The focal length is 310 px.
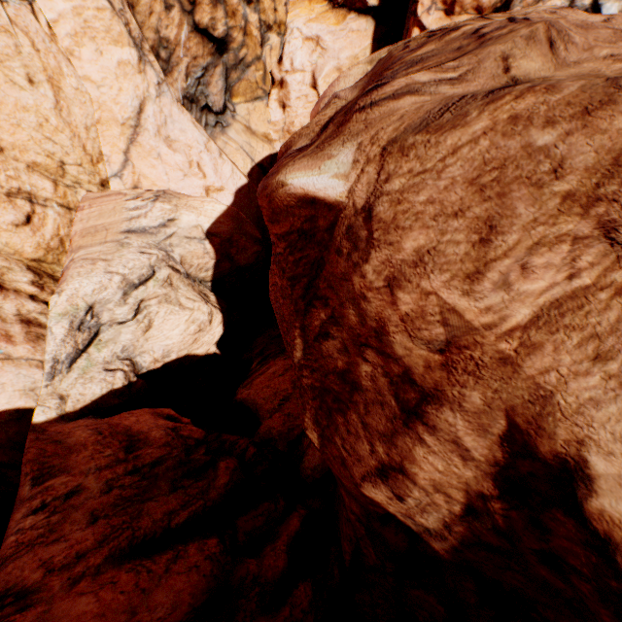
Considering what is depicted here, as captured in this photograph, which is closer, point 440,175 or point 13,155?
point 440,175

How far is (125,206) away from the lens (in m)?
12.5

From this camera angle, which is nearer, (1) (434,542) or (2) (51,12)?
(1) (434,542)

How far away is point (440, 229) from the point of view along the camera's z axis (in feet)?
13.5

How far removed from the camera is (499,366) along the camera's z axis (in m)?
3.66

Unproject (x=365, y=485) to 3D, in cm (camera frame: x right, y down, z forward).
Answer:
(107, 340, 606)

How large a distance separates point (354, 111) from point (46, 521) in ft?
35.8

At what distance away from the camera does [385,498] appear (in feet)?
19.3

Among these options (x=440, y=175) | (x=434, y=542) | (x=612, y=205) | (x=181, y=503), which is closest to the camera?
(x=612, y=205)

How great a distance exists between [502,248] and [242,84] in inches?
1030

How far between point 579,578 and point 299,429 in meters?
10.6

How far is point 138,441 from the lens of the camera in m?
8.57

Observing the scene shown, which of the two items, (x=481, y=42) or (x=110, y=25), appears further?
(x=110, y=25)

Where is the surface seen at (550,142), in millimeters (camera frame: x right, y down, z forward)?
(2860, -2013, 3713)

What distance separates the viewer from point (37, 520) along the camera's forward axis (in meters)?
7.02

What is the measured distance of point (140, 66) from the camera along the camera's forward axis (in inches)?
563

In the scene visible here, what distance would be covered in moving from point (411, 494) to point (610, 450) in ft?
9.59

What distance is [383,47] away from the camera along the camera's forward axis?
22.5 meters

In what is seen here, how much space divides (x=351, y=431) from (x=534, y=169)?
196 inches

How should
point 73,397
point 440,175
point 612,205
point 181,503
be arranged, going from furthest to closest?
1. point 73,397
2. point 181,503
3. point 440,175
4. point 612,205

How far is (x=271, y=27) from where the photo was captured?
70.7 ft

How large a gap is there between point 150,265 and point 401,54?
1061 cm

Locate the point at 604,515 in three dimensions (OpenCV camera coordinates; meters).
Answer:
(3.08, 2.15, 3.27)
